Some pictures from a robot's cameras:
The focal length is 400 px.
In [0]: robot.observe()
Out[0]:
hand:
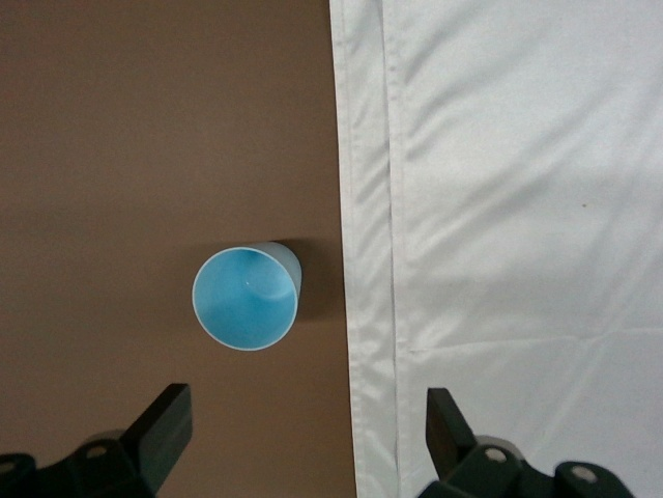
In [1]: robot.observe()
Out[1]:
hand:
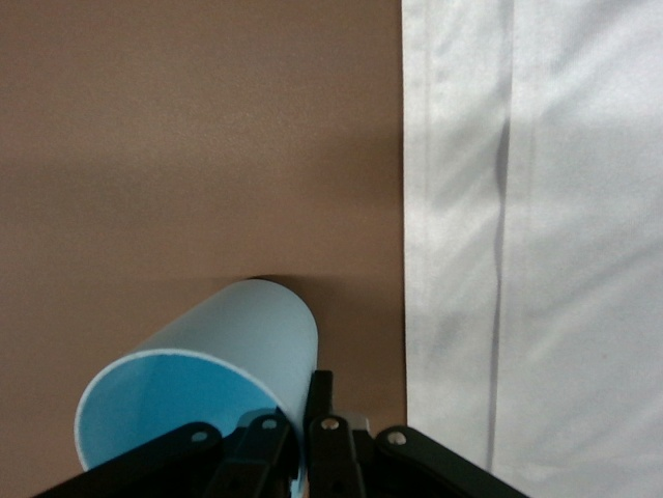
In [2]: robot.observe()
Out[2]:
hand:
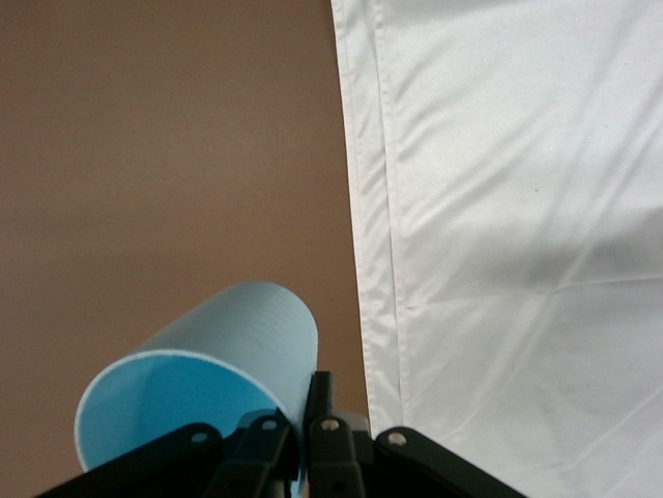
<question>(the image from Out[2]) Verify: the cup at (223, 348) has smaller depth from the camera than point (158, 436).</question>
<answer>yes</answer>
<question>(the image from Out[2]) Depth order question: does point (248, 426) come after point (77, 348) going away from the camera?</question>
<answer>no</answer>
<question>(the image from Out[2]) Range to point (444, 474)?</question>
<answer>9.5 centimeters</answer>
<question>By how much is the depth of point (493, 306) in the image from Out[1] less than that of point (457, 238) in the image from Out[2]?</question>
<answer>26.3 centimeters</answer>
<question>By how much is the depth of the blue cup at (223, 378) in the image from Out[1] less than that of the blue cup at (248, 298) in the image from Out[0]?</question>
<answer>16.6 centimeters</answer>
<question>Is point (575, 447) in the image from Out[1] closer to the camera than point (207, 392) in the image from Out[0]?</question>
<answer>yes</answer>
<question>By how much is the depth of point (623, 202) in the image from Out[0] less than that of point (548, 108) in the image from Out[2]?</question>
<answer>8.4 centimeters</answer>
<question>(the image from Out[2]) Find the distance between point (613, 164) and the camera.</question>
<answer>41.7 centimeters</answer>
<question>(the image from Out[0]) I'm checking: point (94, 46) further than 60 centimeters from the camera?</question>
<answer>no</answer>
